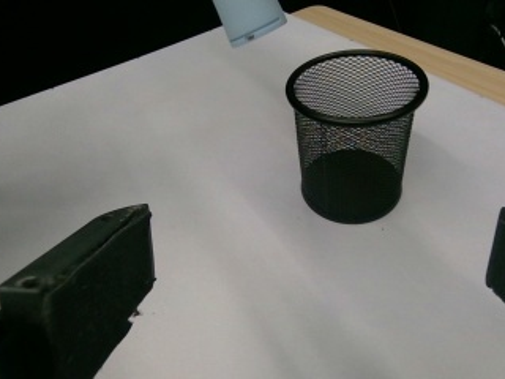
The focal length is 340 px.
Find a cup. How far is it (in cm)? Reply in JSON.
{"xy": [357, 133], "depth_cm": 20.2}
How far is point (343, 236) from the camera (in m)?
0.258
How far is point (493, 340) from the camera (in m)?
0.196
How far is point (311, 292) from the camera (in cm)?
23.0
